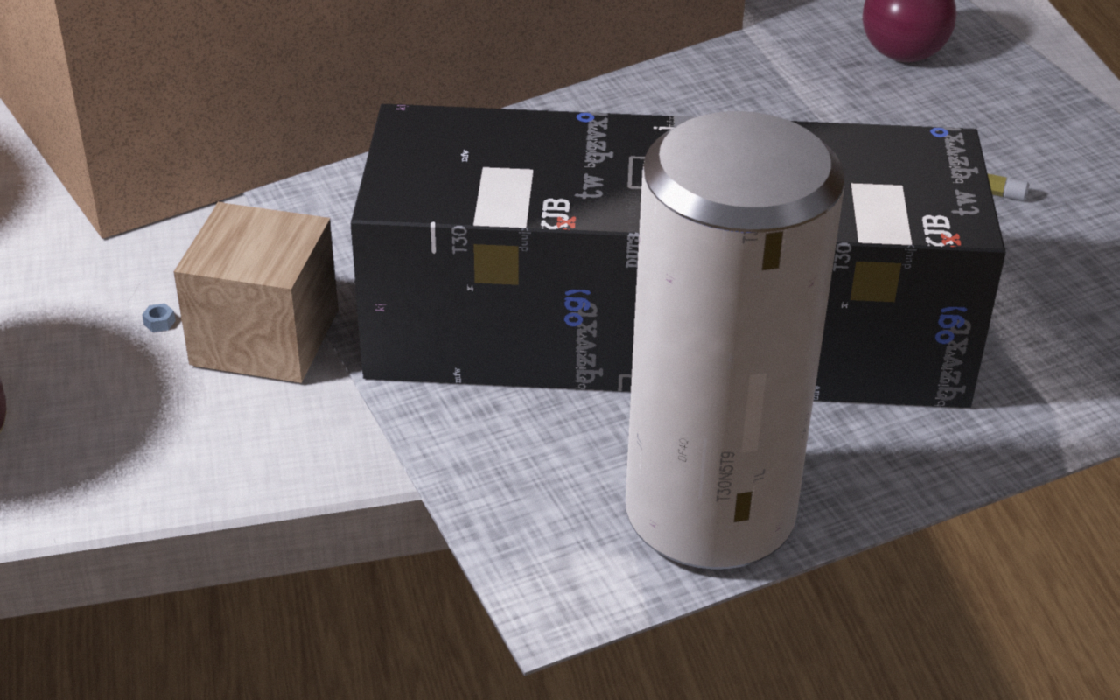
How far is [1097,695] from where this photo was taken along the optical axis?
57.69 inches

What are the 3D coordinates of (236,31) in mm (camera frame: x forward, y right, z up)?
(627, -118, 116)

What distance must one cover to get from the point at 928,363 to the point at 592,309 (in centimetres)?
11.2

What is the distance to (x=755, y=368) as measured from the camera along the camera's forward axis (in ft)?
1.527

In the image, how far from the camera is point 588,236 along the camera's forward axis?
541mm

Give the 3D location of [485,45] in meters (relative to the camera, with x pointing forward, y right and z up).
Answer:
(0.694, -0.030, 0.123)

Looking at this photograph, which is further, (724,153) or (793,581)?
(793,581)

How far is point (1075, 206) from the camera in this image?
0.669 m

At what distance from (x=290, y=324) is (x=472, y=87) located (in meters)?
0.175

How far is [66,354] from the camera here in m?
0.596

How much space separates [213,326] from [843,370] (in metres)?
0.210

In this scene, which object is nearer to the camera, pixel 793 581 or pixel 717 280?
pixel 717 280

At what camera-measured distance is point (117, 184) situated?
2.085ft

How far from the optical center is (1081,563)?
62.27 inches

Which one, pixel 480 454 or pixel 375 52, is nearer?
pixel 480 454

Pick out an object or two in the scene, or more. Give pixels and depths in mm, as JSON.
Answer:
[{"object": "can", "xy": [728, 333], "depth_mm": 457}, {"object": "box", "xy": [555, 253], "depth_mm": 546}]

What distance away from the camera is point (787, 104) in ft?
2.371

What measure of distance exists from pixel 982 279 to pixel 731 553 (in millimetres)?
121
